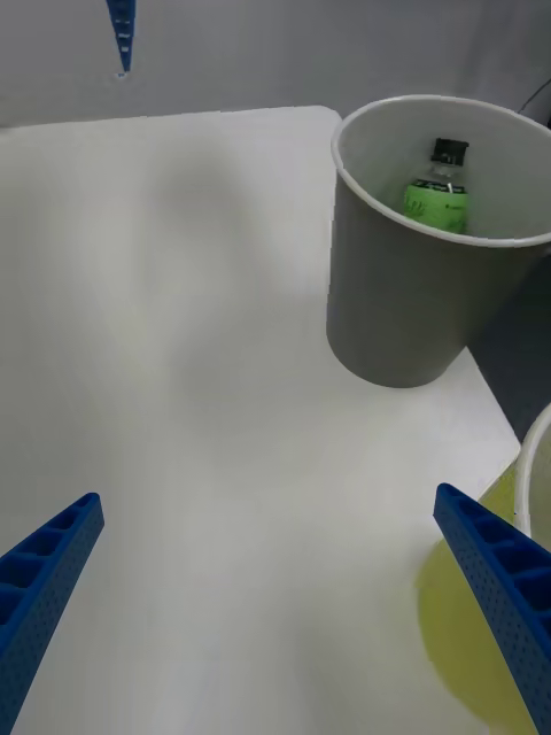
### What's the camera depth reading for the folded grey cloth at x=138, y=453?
I can't see the folded grey cloth here.

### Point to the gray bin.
x=389, y=310

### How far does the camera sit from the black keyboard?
This photo doesn't show any black keyboard.

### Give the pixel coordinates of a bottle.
x=436, y=200

